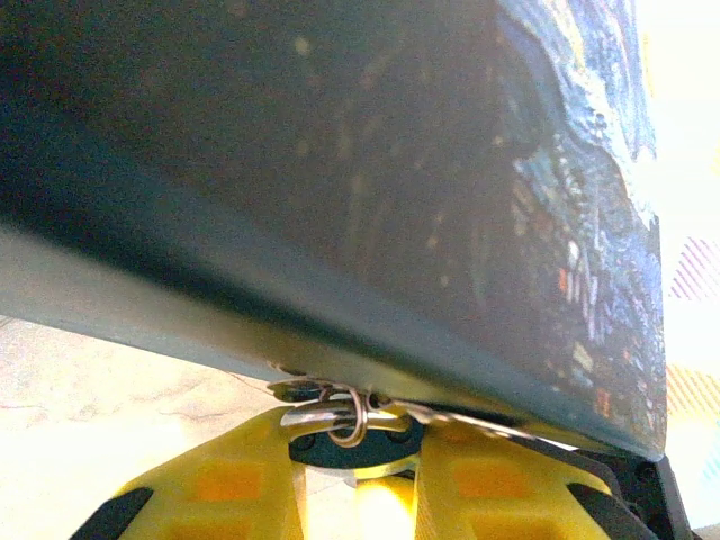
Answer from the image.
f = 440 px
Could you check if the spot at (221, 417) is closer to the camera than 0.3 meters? Yes.
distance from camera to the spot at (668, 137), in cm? 41.0
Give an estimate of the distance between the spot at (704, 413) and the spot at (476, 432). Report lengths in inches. 26.1
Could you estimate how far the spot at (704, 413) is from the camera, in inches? 22.1
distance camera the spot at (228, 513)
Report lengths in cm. 5.8
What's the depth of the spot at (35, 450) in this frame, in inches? 4.4
